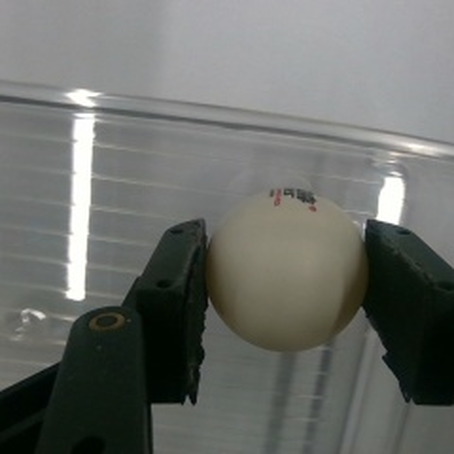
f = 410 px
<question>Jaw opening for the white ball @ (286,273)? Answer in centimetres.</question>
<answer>It measures about 3.2 centimetres.</answer>
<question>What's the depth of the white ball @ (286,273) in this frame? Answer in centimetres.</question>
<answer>Roughly 7.4 centimetres from the viewpoint.</answer>
